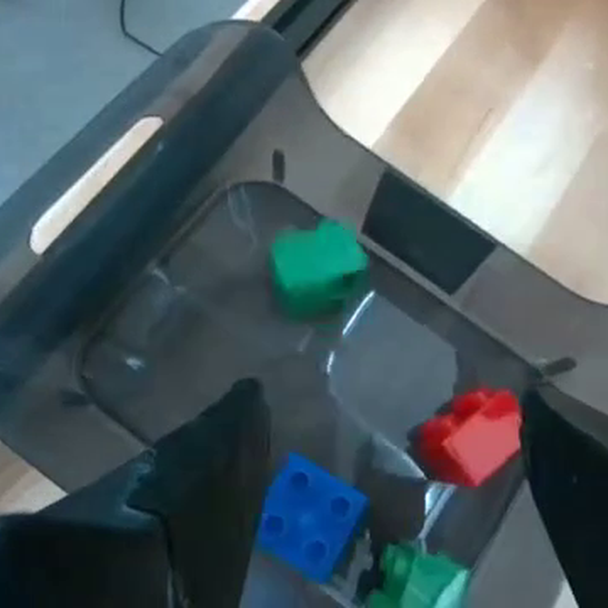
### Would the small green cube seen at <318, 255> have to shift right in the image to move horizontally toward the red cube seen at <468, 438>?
Yes.

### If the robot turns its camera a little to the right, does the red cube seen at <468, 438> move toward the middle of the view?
Yes.

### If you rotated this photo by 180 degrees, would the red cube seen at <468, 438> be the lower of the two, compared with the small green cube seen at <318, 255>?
No.

